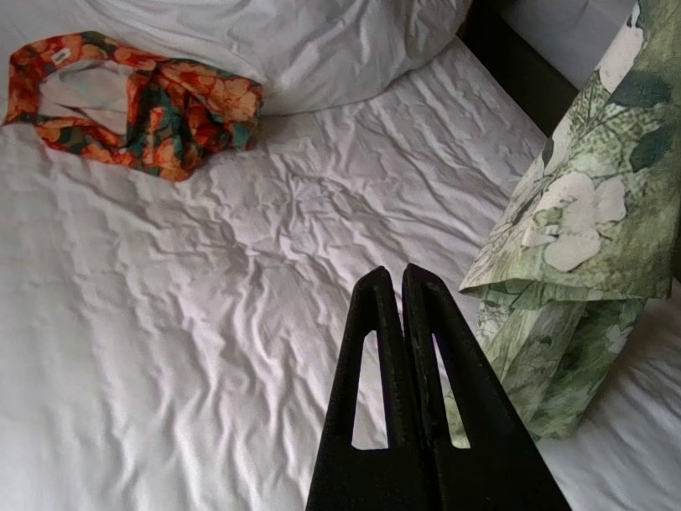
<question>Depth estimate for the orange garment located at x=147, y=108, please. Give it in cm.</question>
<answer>Approximately 90.7 cm.</answer>
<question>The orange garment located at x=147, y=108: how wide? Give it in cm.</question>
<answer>Approximately 20.7 cm.</answer>
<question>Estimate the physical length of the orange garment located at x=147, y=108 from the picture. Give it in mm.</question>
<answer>Approximately 459 mm.</answer>
